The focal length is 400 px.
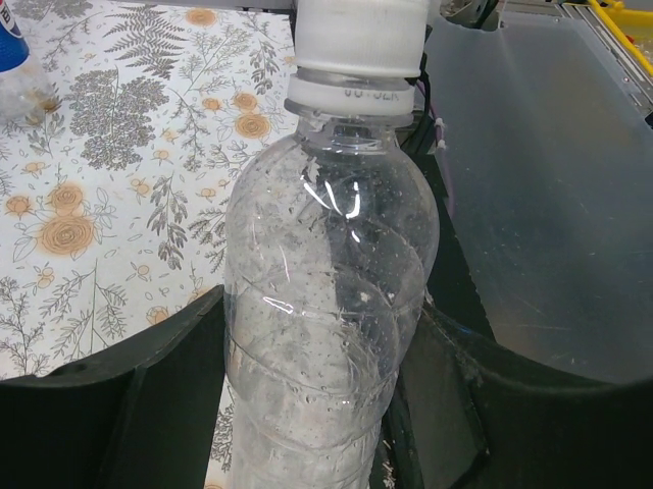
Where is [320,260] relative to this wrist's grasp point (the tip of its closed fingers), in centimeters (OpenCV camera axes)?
(0.2, -1.5, -5.2)

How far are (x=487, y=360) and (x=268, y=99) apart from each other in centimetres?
45.8

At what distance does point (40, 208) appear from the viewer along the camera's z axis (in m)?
0.359

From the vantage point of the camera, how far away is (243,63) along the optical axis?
508 mm

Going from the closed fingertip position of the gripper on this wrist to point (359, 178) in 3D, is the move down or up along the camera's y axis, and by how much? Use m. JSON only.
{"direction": "up", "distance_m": 0.035}

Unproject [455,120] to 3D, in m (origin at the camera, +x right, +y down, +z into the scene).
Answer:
(0.180, -0.167, 0.522)

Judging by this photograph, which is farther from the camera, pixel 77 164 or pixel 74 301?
pixel 77 164

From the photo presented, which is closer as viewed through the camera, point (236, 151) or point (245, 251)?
point (245, 251)

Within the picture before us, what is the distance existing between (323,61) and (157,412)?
0.264 feet

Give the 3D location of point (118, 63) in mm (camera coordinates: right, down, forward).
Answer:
(-238, -220, 471)

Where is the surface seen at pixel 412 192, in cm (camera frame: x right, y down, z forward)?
(2.5, -1.5, 10.6)

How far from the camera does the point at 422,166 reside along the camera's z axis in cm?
46.6

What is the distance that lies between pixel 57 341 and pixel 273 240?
0.289 metres

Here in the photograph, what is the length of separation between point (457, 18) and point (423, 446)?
2.342 feet

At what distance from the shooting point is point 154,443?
80mm

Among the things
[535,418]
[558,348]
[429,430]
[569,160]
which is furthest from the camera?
[569,160]

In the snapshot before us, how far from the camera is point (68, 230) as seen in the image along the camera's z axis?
35.3 cm

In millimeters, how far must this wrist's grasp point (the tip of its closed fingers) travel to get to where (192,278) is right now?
228

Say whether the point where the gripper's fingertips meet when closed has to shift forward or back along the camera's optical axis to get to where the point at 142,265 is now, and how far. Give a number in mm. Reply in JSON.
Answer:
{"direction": "forward", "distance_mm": 198}

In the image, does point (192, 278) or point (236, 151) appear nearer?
point (192, 278)

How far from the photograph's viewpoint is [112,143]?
0.410 metres

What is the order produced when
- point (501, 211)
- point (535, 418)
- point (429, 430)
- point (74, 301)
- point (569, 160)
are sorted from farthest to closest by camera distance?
point (569, 160) → point (501, 211) → point (74, 301) → point (429, 430) → point (535, 418)

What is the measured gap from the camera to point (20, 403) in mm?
45

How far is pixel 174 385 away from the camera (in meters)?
0.090

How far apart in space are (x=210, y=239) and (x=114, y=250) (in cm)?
8.3

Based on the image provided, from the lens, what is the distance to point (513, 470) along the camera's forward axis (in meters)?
0.064

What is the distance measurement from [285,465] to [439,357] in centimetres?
6.2
